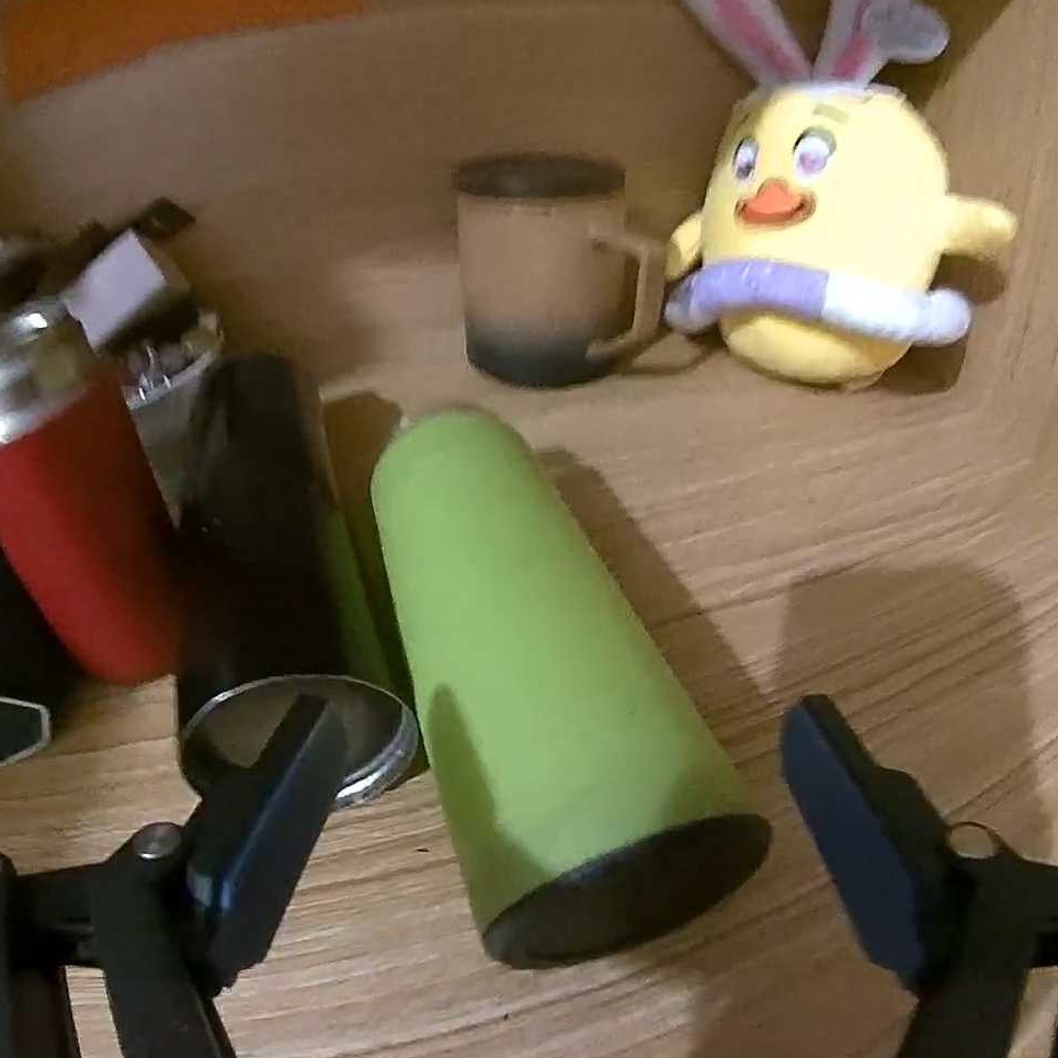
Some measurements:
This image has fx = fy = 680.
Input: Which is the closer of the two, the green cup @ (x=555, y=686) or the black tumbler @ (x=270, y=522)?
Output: the green cup
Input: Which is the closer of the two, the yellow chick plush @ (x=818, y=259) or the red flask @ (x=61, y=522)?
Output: the red flask
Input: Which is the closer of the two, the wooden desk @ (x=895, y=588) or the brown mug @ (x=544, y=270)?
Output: the wooden desk
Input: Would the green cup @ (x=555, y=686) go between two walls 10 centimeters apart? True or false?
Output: true
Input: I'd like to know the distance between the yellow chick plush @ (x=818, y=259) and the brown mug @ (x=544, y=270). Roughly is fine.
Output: about 13 centimeters
